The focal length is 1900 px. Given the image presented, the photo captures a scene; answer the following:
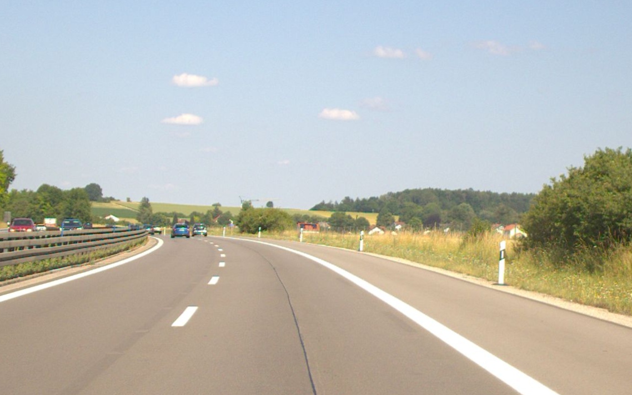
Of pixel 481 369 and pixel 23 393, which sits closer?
pixel 23 393

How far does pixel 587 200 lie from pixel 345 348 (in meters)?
31.8

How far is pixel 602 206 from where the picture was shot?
171ft

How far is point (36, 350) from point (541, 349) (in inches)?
232

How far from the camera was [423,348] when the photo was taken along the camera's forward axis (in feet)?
73.0

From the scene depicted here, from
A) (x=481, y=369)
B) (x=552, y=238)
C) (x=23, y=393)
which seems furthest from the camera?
(x=552, y=238)

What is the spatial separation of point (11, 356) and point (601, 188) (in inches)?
1372

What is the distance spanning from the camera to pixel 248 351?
21345 millimetres

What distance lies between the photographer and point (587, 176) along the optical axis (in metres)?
59.3

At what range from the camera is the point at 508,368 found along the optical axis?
19.5 m

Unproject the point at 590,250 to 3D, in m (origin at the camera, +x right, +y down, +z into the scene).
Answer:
(7.51, 1.43, 52.02)

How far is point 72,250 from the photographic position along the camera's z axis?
2114 inches

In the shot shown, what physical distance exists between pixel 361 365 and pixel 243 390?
10.1 ft

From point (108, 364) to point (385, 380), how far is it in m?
3.26

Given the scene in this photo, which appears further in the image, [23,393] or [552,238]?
[552,238]

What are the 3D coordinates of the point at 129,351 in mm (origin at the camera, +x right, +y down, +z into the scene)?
(-2077, 1698, 21132)

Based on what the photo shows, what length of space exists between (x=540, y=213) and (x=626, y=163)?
44.2 feet

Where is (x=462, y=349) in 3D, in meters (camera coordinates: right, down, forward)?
(1.72, 1.76, 22.25)

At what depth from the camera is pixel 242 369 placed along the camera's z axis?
18972 mm

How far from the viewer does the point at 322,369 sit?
1906 cm

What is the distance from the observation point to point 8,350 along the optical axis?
2097 cm

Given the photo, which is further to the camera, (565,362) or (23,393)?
(565,362)

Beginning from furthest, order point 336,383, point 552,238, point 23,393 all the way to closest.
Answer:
point 552,238 > point 336,383 > point 23,393
